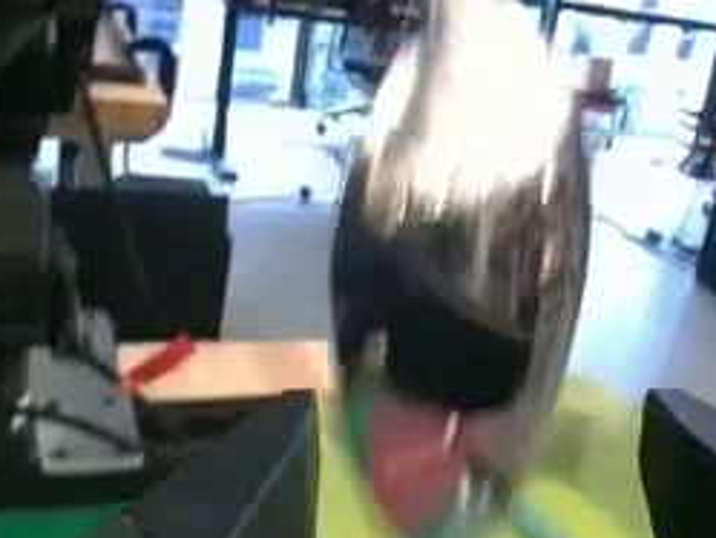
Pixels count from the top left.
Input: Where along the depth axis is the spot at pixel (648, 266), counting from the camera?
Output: approx. 372.6 centimeters
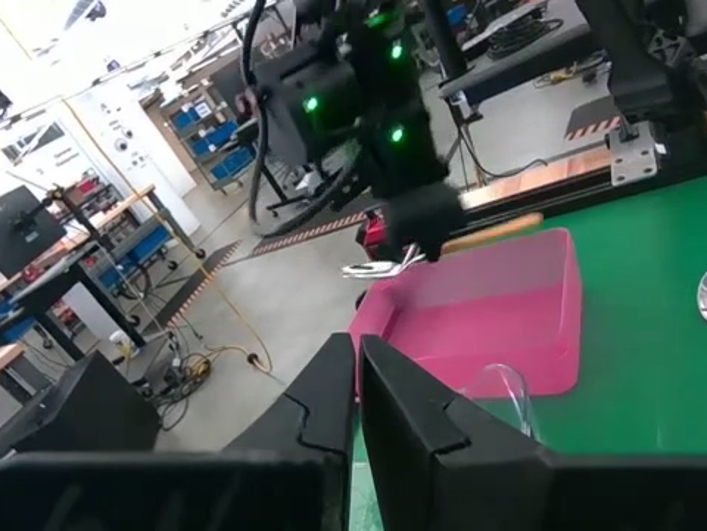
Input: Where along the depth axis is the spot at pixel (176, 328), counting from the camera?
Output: approx. 368.4 centimeters
